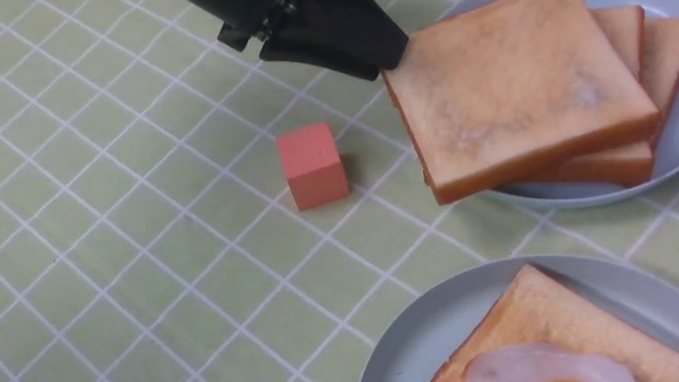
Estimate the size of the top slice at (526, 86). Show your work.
True span ≈ 11.5 cm
Opposite edges: (410, 134), (615, 51)
Apparent span = sqrt((615 - 410)^2 + (134 - 51)^2) = 221 px
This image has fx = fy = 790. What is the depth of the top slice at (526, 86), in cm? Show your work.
Depth = focal length * true span / apparent span = 790 * 11.5 / 221 = 41.1 cm
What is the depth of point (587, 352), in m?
0.382
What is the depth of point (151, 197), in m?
0.549
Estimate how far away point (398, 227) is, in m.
0.477
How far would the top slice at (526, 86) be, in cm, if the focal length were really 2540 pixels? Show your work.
Depth = focal length * true span / apparent span = 2540 * 11.5 / 221 = 132.2 cm
